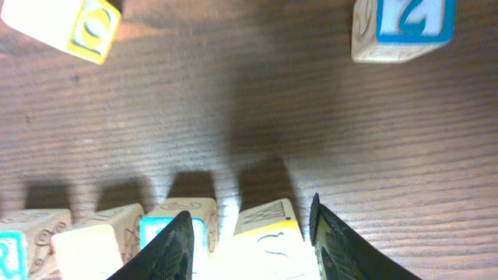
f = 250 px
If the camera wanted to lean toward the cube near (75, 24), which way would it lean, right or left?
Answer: left
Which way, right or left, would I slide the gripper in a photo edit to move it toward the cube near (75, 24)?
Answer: left
